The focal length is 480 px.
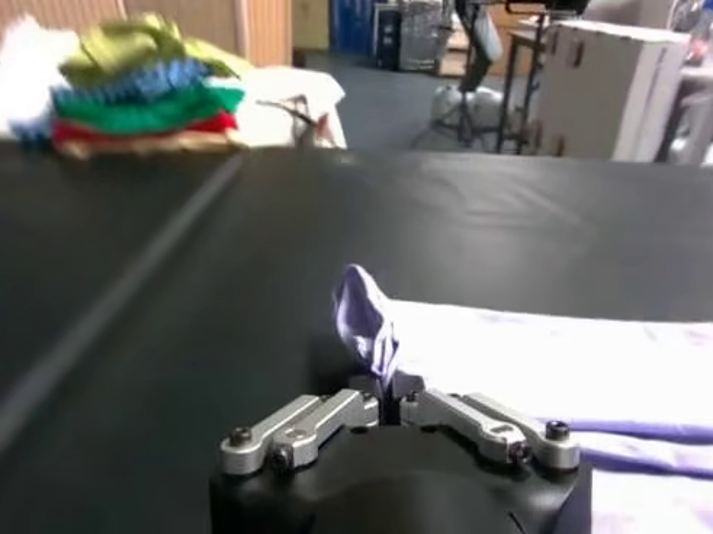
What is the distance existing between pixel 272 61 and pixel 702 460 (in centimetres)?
235.2

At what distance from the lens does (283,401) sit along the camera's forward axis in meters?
0.245

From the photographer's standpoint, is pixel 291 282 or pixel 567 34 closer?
pixel 291 282

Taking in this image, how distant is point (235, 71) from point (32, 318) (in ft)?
1.657

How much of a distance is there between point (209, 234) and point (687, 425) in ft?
1.171

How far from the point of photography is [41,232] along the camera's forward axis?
0.405 metres

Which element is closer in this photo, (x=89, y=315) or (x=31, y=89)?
(x=89, y=315)

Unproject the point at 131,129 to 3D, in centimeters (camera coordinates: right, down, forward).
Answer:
(-27.4, -16.7, 58.5)

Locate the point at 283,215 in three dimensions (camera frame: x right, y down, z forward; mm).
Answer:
(-66, -47, 439)

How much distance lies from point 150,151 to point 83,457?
0.463m

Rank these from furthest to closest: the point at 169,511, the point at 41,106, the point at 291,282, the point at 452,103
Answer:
1. the point at 452,103
2. the point at 41,106
3. the point at 291,282
4. the point at 169,511

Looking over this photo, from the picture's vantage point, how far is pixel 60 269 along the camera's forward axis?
1.162ft

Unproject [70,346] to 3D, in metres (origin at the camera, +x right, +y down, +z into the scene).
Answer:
(-0.167, 0.046, 0.279)

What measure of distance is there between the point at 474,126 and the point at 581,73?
78.69 inches

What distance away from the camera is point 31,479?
204mm

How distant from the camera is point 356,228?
417 mm

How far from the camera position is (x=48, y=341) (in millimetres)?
283

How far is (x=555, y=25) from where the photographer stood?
162.2 centimetres

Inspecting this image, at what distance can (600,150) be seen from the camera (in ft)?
4.396

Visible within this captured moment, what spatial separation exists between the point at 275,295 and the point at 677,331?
260 millimetres

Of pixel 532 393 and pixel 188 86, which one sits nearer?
pixel 532 393

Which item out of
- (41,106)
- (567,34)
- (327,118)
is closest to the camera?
(41,106)

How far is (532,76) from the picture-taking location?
208.5 centimetres
